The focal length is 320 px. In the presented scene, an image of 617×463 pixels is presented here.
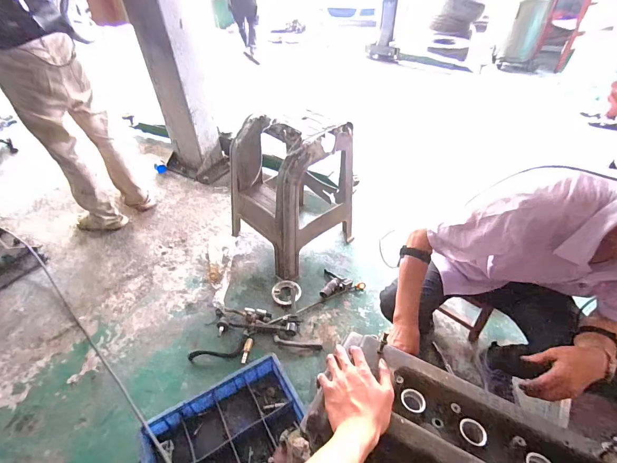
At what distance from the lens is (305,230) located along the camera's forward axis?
1312 mm

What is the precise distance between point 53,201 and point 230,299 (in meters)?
1.25

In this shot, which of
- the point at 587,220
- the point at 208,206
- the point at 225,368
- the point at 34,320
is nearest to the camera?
the point at 587,220

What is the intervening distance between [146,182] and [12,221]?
2.137 ft

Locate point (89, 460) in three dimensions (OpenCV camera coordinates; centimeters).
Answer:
(-62.3, 65.3, 91.0)

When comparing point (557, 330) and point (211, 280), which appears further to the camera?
point (211, 280)

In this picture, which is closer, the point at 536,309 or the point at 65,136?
the point at 536,309

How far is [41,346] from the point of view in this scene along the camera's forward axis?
1.11m

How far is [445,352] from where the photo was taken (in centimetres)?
117.2

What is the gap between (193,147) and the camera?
74.25 inches

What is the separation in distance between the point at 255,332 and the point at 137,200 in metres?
1.02

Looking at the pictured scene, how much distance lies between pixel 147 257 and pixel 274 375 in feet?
2.63

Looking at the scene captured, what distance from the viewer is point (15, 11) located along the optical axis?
110.1 centimetres

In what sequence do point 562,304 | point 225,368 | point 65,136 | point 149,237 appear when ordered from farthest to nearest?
point 149,237
point 65,136
point 225,368
point 562,304

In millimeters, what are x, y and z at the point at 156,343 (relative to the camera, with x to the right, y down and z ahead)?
(-556, 409, 1170)

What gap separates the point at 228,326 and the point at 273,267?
1.111 ft

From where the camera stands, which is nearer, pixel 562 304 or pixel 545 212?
pixel 545 212

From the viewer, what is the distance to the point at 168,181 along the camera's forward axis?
1973 mm

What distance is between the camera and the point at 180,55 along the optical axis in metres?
1.61

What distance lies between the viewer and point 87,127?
1.45 metres

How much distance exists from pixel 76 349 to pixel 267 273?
73.2 centimetres

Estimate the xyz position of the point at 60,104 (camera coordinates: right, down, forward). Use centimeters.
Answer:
(-100.9, -51.6, 129.7)

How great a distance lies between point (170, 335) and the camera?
46.76 inches
